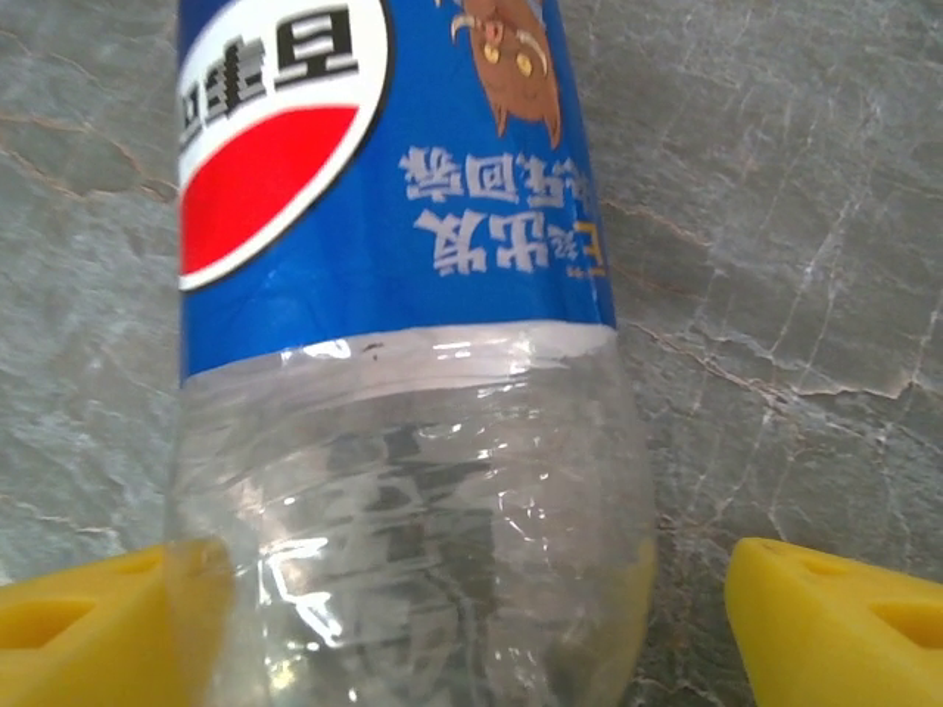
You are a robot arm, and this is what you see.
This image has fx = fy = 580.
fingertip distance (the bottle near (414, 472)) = 34 mm.
